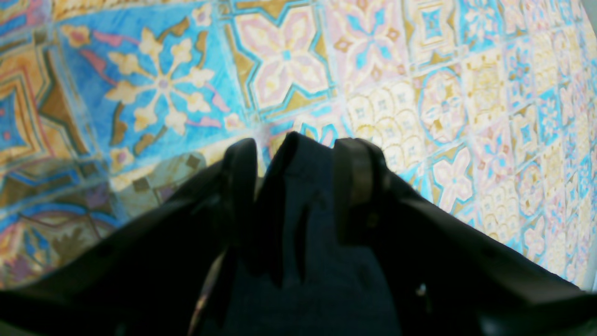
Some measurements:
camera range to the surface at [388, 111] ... 25 centimetres
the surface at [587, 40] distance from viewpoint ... 49 centimetres
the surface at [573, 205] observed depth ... 49 centimetres
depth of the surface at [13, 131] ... 13 centimetres
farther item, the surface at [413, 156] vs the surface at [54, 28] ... the surface at [413, 156]
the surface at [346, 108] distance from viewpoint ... 23 centimetres
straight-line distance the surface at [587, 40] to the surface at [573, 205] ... 33 centimetres
